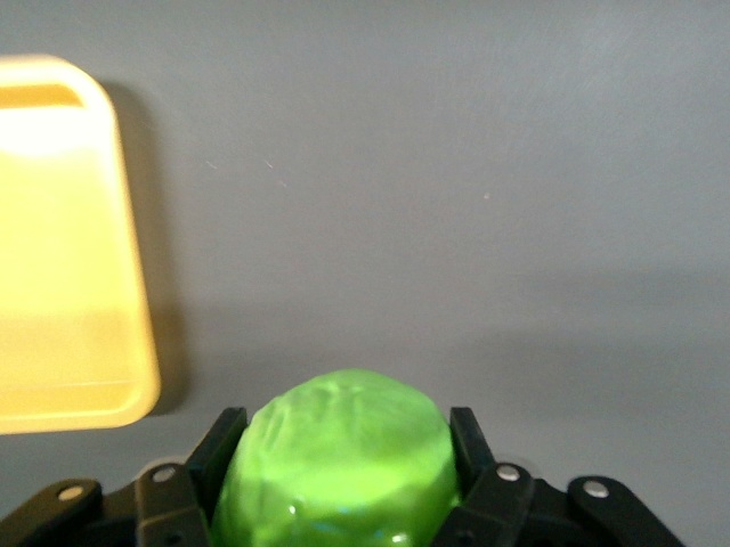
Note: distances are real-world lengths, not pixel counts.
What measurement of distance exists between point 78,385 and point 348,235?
0.25 meters

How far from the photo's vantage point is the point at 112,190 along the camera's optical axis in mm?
300

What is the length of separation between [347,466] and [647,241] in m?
0.33

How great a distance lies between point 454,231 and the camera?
0.34 meters

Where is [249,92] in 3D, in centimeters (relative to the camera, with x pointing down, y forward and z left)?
(-13.1, 31.4, 8.5)

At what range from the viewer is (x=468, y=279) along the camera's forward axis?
1.124 ft

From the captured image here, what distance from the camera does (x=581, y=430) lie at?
0.37m

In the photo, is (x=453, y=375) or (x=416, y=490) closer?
(x=416, y=490)

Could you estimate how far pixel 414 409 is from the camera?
135mm

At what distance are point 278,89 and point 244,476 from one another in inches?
10.76

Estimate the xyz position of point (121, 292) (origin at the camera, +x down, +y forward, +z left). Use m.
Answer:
(0.012, 0.314, 0.176)

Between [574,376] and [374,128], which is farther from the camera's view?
[574,376]

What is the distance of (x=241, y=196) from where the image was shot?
1.079 feet

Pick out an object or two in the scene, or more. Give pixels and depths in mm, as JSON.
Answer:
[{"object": "tray", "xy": [67, 386], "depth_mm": 357}, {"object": "apple", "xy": [339, 456], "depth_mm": 115}]

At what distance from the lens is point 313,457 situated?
115 mm

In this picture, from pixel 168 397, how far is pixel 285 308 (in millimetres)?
125

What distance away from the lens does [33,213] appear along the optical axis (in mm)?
329

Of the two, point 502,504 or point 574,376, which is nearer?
point 502,504
